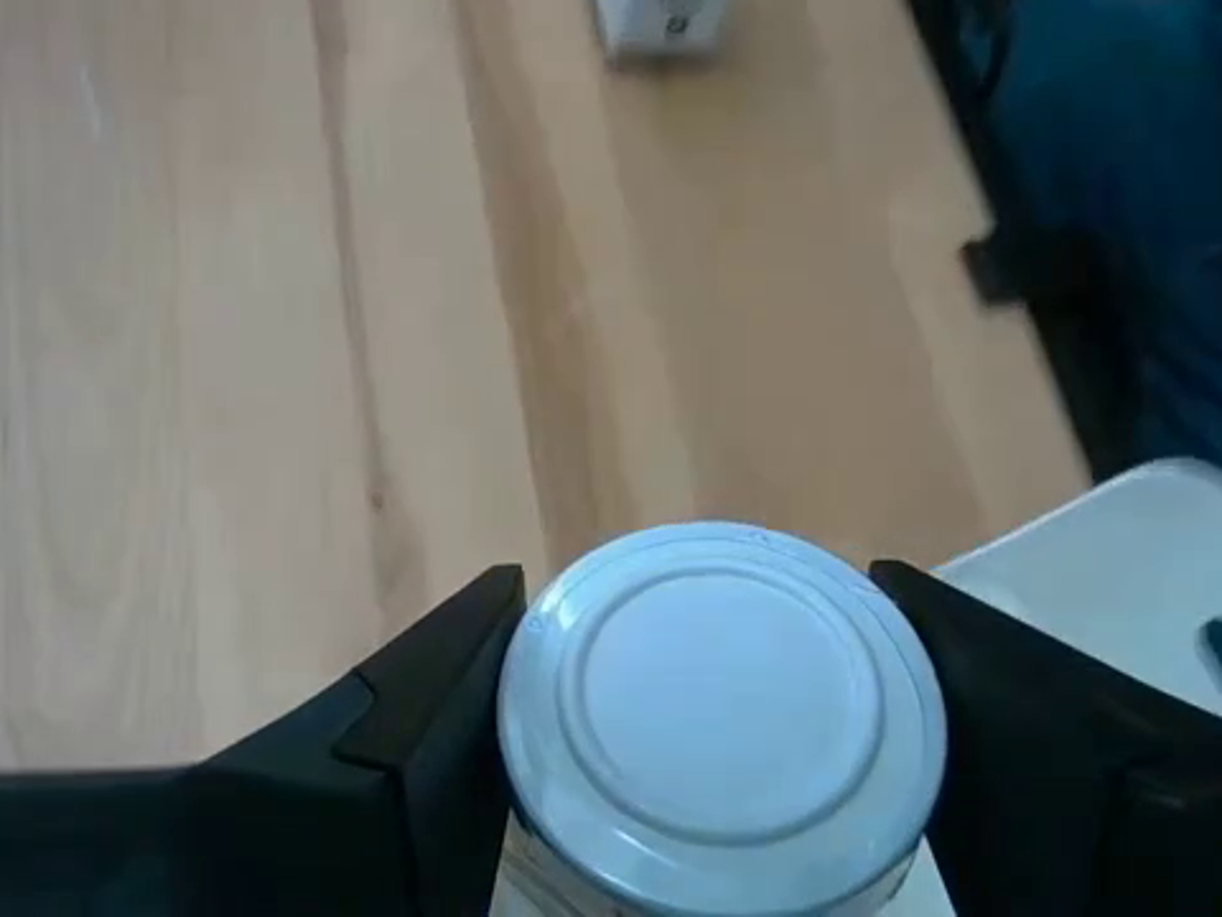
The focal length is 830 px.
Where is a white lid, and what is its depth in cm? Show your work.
Location: (724, 701)
Edge pixels: (500, 718), (943, 718)
Span in pixels = 943 - 500 = 443 px
Actual span: about 4.3 cm
Depth = focal length * actual span / span in pixels = 830 * 4.3 / 443 = 8.1 cm
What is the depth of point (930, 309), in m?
0.283
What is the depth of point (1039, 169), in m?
0.617
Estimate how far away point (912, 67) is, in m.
0.319
